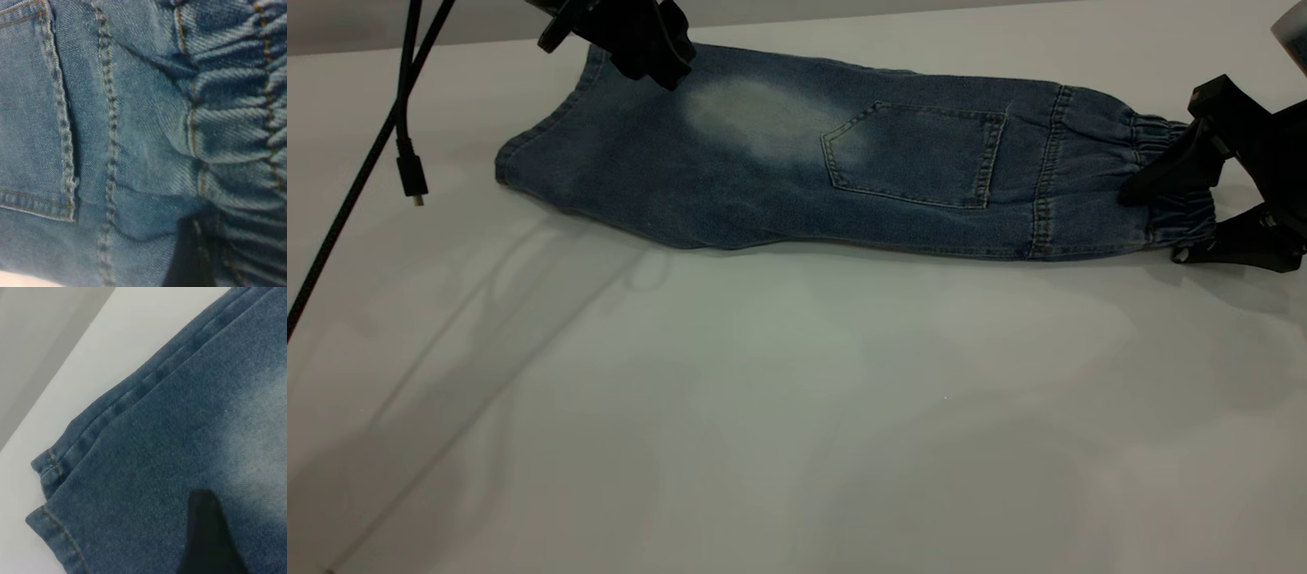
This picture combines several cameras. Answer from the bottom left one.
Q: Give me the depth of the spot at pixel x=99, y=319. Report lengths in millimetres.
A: 289 mm.
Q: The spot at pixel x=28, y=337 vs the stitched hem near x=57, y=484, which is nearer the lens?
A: The stitched hem near x=57, y=484.
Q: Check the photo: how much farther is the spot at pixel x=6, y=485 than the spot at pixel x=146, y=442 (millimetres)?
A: 44 mm.
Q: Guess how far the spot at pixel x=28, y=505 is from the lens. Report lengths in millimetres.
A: 269 mm.
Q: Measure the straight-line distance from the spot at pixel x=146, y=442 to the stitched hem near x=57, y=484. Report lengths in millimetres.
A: 73 mm.
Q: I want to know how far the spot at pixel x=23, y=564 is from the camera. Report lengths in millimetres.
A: 258 mm.
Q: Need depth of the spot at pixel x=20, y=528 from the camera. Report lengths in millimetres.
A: 267 mm.
